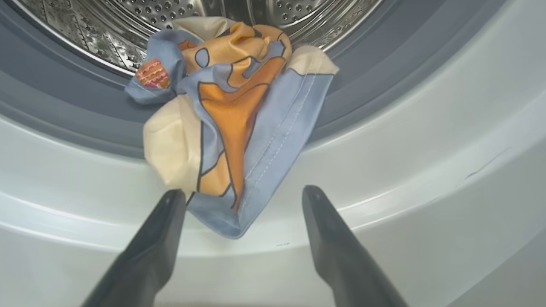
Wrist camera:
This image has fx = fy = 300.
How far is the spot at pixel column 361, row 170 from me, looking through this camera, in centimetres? 19.6 centimetres.
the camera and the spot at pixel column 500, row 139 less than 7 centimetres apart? No.
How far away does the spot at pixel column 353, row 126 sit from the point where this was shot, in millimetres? 175 millimetres.
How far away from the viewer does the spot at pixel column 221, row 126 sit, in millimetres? 146 millimetres.
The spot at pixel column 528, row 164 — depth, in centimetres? 18.2 centimetres.
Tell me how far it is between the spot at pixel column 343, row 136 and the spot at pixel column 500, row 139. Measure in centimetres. 8.9 centimetres.
